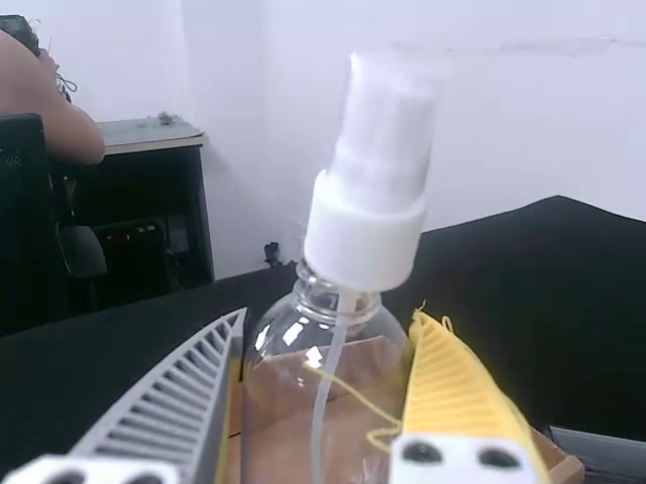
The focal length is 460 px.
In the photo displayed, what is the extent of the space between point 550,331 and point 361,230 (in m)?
0.396

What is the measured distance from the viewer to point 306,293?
0.113m

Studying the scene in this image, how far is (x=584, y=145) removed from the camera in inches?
26.37

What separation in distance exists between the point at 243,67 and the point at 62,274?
111.3 cm

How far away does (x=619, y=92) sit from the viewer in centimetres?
61.4

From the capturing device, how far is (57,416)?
33.3cm

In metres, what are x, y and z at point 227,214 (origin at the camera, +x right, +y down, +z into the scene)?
(-0.330, -0.090, 1.810)

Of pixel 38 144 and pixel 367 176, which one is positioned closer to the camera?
pixel 367 176

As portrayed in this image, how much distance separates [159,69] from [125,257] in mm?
691

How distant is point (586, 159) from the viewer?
0.670 m

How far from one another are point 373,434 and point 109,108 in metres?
1.852

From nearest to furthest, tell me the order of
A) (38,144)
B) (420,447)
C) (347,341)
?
(420,447)
(347,341)
(38,144)

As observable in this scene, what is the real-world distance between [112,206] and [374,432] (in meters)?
1.773

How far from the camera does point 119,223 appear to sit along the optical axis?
5.571 ft

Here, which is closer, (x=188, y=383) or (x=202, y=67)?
(x=188, y=383)

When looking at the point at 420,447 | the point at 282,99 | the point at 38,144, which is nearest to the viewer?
the point at 420,447

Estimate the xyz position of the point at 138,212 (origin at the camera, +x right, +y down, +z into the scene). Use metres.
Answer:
(-0.651, -0.093, 1.739)

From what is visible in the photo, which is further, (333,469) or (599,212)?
(599,212)

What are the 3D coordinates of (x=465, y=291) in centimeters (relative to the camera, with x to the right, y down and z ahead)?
(16.8, 6.0, 49.9)

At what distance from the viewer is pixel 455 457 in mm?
75

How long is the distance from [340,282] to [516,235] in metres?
0.615

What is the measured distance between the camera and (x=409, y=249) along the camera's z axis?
10.3 cm

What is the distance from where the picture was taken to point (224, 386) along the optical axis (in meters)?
0.103
